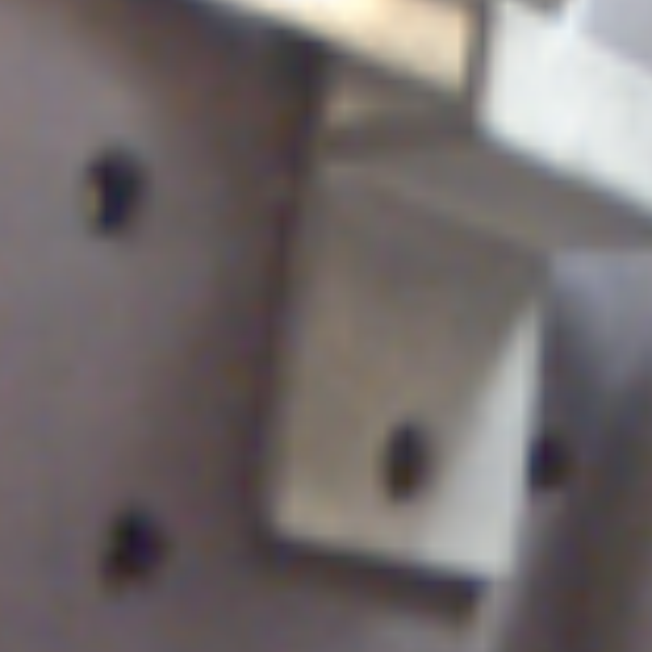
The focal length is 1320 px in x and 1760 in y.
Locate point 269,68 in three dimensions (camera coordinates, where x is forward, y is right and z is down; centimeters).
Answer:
(12.6, -0.6, -1.8)

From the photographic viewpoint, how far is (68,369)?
0.116 meters

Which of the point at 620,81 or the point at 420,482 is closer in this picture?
the point at 620,81

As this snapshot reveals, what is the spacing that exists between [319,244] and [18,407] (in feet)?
0.101

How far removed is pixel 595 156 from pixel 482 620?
0.046m

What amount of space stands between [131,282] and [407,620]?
4.0 centimetres

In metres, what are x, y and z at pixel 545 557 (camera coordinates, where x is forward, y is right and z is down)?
(0.144, 0.024, 0.019)

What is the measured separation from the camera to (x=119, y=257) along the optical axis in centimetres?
11.9

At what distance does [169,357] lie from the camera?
12.1 cm

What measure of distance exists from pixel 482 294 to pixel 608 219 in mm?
19

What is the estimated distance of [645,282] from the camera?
151 mm

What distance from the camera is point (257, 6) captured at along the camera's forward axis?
11.9 cm

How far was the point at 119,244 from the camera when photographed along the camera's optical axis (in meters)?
0.119

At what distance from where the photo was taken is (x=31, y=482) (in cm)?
11.5

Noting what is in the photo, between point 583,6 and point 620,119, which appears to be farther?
point 583,6

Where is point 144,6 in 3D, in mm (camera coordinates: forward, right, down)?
(119, -17, -22)

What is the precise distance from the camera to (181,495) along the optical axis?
12.2cm

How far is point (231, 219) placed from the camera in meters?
0.124
